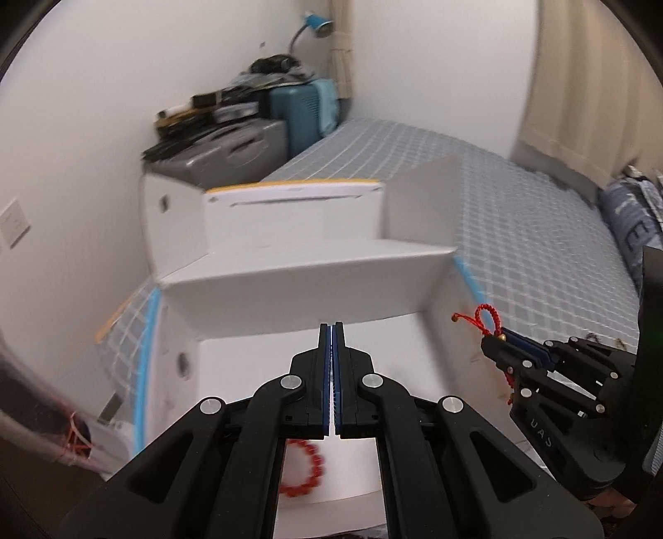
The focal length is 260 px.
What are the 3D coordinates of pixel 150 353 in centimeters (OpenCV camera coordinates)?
(-16.0, 7.2, 17.8)

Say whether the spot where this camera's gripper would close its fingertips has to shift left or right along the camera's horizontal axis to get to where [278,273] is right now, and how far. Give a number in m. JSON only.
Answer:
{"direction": "left", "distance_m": 0.049}

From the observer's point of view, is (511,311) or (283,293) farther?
(511,311)

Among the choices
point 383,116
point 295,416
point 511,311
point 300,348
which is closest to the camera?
point 295,416

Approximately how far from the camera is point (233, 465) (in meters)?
0.044

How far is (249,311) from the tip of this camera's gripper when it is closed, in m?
0.176

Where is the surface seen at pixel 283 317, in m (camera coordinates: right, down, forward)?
(-0.056, 0.054, 0.302)

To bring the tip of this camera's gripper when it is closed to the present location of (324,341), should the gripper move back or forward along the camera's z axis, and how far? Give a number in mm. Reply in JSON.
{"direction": "back", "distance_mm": 27}

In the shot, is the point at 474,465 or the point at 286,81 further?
the point at 286,81

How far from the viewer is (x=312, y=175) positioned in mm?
702

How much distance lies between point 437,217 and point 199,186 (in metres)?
0.522

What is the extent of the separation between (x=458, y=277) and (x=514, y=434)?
189 mm

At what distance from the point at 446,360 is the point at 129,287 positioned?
0.892m

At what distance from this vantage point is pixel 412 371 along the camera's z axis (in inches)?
11.64

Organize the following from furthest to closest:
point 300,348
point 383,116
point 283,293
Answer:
point 383,116, point 300,348, point 283,293

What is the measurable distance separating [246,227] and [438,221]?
32.2 centimetres

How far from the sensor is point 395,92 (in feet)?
3.127

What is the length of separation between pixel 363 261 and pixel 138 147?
745 millimetres

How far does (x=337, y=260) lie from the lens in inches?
9.89

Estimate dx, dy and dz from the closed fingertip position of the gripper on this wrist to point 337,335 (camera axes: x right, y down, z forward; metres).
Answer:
(0.004, -0.008, -0.022)

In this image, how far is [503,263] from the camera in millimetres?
472

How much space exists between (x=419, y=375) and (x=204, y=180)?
1.977 ft

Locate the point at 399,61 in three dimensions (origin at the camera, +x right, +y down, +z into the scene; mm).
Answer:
(318, -960, 835)

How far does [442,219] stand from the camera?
0.978ft

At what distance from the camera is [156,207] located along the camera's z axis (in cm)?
23.2

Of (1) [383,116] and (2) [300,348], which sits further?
(1) [383,116]

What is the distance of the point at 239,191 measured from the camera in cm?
42.5
